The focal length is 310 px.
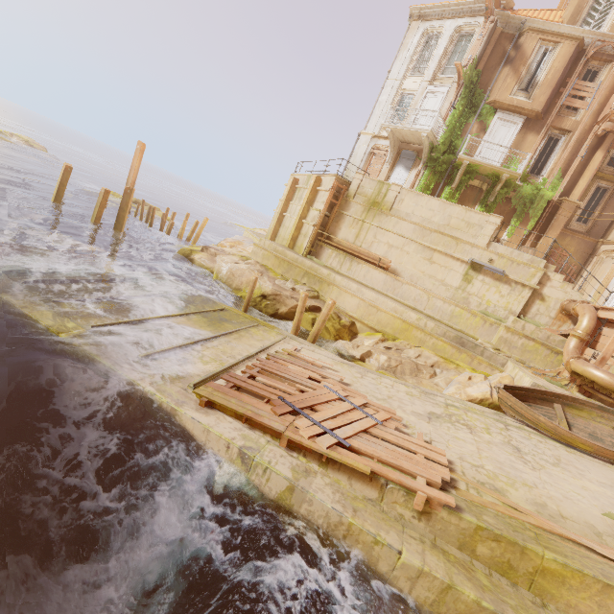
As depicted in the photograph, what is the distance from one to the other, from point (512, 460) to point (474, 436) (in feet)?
3.09

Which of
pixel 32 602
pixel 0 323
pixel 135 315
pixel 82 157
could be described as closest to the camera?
pixel 32 602

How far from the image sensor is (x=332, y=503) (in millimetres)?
5109

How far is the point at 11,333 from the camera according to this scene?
24.7 ft

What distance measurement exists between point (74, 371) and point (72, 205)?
22.4 metres

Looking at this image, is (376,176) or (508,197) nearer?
(508,197)

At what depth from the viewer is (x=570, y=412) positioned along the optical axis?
32.2ft

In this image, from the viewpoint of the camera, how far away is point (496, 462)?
707 cm

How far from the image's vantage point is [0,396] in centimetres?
580

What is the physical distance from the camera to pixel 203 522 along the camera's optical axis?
5.13 m

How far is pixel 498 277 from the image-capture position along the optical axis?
14.6 meters

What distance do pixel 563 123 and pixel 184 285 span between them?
23.2 metres

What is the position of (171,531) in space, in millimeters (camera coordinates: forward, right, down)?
(4785, -2116, 3507)

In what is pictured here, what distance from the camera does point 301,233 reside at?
19750mm

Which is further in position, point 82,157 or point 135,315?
point 82,157

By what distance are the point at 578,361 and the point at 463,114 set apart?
54.2ft

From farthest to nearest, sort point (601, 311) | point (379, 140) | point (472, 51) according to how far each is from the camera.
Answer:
point (379, 140) → point (472, 51) → point (601, 311)

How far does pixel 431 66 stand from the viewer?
67.6 feet

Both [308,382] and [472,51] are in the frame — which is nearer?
[308,382]

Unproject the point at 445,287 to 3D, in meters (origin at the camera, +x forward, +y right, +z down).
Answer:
(15.62, 7.05, -1.00)

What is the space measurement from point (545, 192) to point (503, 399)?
15001mm

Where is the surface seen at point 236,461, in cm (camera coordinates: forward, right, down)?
(562, -129, 284)

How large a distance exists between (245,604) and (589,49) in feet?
92.8
